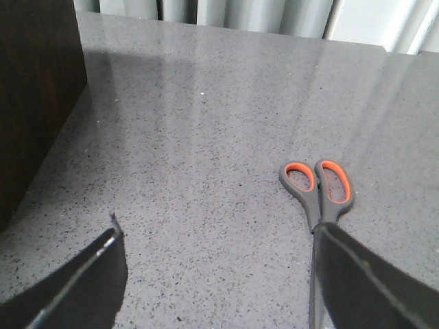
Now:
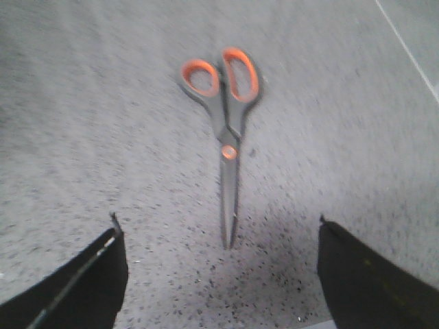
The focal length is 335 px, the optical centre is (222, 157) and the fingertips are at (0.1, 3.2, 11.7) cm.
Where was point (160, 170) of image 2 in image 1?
[257, 245]
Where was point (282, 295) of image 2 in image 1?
out of view
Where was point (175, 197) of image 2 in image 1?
[268, 272]
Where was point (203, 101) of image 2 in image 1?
[300, 195]
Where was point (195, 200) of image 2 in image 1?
[286, 280]
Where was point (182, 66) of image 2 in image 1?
[284, 164]
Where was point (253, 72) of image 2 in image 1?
[347, 183]
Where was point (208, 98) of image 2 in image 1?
[305, 193]
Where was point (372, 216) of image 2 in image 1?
out of view
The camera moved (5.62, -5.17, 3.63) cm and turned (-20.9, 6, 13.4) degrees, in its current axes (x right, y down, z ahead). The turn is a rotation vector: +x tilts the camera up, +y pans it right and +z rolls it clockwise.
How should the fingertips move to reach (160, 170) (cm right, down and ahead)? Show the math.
In image 1: (257, 245)
Lens distortion: small
With the camera's turn undone = (257, 245) rotated by (20.9, -6, -13.4) degrees = (226, 115)
Parallax in x = 226 - 160 = 66 px
Pixels from centre = 226 - 222 = 4 px
Depth = (focal length * move right - pixels from centre * move ahead) / parallax = (335 * 5.62 - 4 * 3.63) / 66 = (1882.7 - 14.52) / 66 = 1868.18 / 66 = 28.3 cm
Right of the camera = (x - centre x) * depth / focal length = (160 - 222) * 28.3 / 335 = -5.2 cm
Down from the camera = (y - centre y) * depth / focal length = (170 - 157) * 28.3 / 335 = 1.1 cm
Offset = (right, down, depth) - fingertips = (-5.2, 1.1, 28.3) - (0.1, 3.2, 11.7) = (-5.3, -2.1, 16.6) cm
If I closed now, would that point be between the fingertips? no
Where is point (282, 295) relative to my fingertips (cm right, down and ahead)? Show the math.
In image 1: out of view, so can't triangulate
Estimated depth ≈ 24.8 cm
Right of the camera = (x - centre x) * depth / focal length = (282 - 222) * 24.8 / 335 = 4.4 cm
Down from the camera = (y - centre y) * depth / focal length = (295 - 157) * 24.8 / 335 = 10.2 cm
Offset = (right, down, depth) - fingertips = (4.4, 10.2, 24.8) - (0.1, 3.2, 11.7) = (4.3, 7.0, 13.1) cm
If I closed now, would that point be between the fingertips? no
